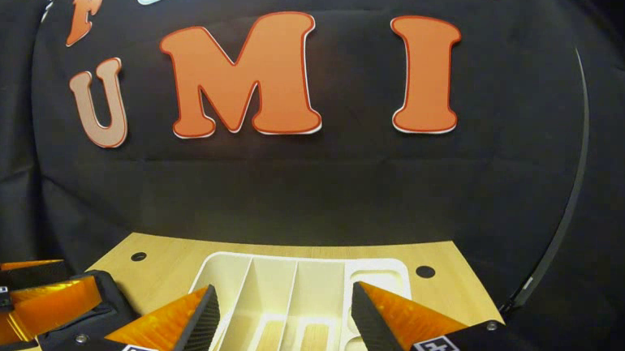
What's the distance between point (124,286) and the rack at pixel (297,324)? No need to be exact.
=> 0.47 m
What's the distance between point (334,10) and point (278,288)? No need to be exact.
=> 0.64 m
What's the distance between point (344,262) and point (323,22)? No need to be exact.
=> 0.52 m
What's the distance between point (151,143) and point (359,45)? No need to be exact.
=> 0.59 m
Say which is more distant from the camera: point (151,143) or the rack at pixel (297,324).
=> point (151,143)
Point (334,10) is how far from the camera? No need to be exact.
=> 0.44 m
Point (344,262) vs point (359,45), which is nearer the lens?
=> point (344,262)
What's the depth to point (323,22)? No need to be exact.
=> 0.45 m
